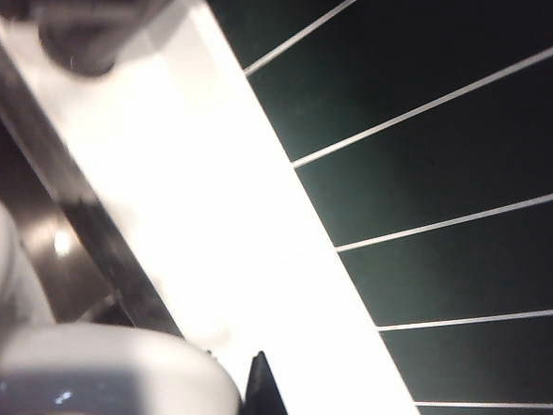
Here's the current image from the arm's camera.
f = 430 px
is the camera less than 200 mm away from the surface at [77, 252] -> No.
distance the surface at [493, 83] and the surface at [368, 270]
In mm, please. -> 158
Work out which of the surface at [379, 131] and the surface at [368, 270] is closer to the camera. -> surface at [379, 131]
